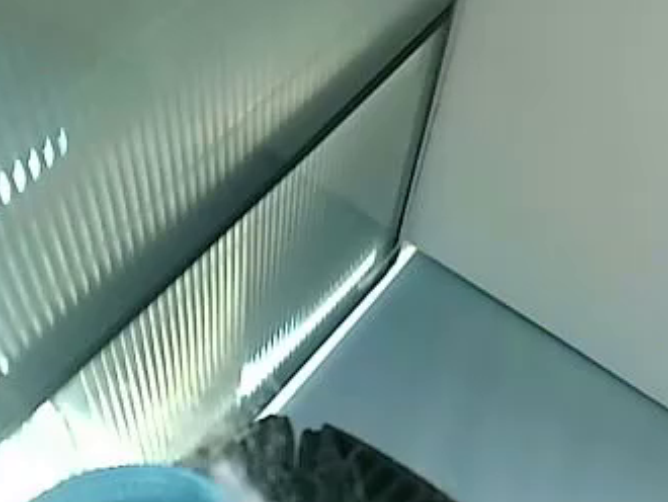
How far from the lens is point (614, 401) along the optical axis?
165.5 cm

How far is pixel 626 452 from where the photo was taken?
1598 millimetres

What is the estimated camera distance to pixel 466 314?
1784 millimetres

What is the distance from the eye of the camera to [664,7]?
1.127 metres

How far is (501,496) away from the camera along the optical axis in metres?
1.573

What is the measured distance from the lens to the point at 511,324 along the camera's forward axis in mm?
1764

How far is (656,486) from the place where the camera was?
5.114 ft
